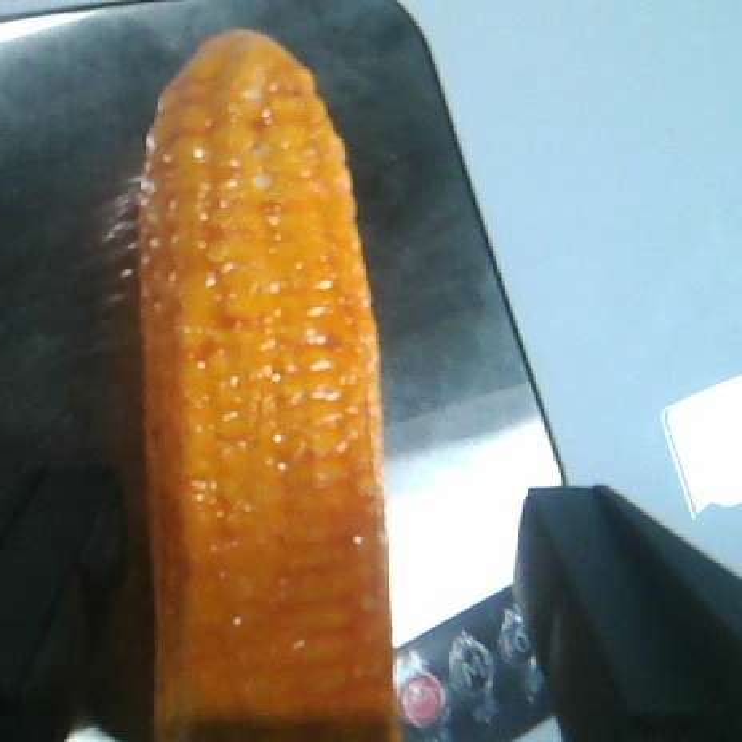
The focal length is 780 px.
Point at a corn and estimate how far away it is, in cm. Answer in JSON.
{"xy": [263, 416], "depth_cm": 10.9}
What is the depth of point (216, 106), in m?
0.121
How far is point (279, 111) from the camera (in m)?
0.122
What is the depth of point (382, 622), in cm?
11.0
